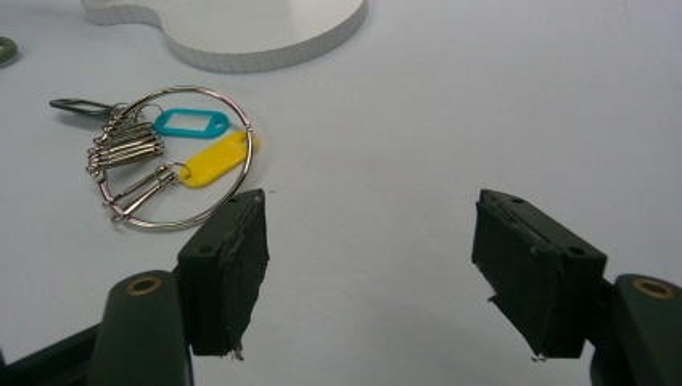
Question: What's the straight distance from the surface at (616, 139) over to the surface at (168, 311)? Tell me briefly.
Answer: Approximately 23 centimeters.

Question: For this image, determine the depth of the surface at (504, 110). Tell me briefly.
Answer: Around 21 centimeters.

Question: Based on this photo, what's the distance between the surface at (518, 153) and the surface at (472, 87)? Tell me briefly.
Answer: Roughly 6 centimeters.

Question: How far is the surface at (518, 153) from where the picture was taken? Answer in a sentence.
Answer: The depth is 19 centimeters.

Question: I need to know: is the surface at (472, 87) nearer the camera than the surface at (245, 341) is? Return a boolean.
Answer: false

Question: Say the depth of the surface at (544, 206). Tell me briefly.
Answer: Around 17 centimeters.

Question: What's the distance from my viewpoint to the surface at (616, 139)? Tell me briefly.
Answer: Close to 19 centimeters.

Question: What's the depth to the surface at (168, 311)? Answer in a sentence.
Answer: The surface at (168, 311) sits about 6 centimeters away.

